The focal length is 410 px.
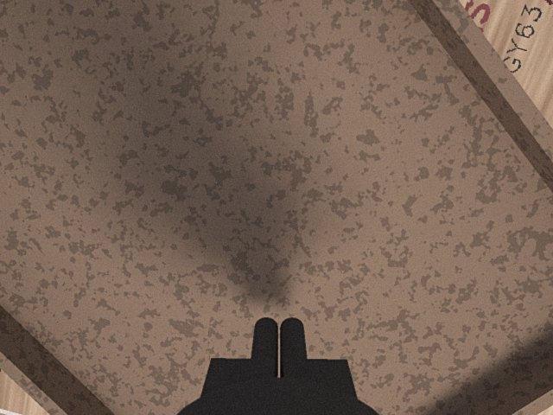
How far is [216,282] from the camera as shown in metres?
0.168

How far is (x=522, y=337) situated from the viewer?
16.6cm

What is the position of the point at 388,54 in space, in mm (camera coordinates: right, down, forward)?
(40, -54, 145)

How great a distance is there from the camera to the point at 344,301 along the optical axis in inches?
6.56

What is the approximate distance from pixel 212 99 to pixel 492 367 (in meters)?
0.156

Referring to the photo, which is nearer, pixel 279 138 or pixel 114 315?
pixel 279 138

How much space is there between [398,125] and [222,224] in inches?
3.02

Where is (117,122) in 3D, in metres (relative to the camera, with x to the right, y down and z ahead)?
(-0.061, -0.032, 0.155)

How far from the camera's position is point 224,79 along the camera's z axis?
0.491ft

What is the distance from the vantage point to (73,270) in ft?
0.558

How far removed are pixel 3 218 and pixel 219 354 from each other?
0.105 m

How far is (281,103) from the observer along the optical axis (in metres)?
0.150

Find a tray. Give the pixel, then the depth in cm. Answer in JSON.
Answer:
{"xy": [270, 201], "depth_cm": 15.9}

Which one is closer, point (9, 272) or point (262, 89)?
point (262, 89)

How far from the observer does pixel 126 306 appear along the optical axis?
173 mm

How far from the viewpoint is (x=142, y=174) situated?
0.523 ft

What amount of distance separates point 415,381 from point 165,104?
152 millimetres
